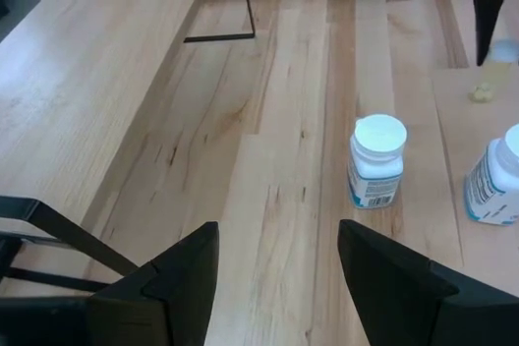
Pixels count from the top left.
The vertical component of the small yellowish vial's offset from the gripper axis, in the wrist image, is 7 cm up.
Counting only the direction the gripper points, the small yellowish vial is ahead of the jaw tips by 23 cm.
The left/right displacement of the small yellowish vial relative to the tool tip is 23 cm right.
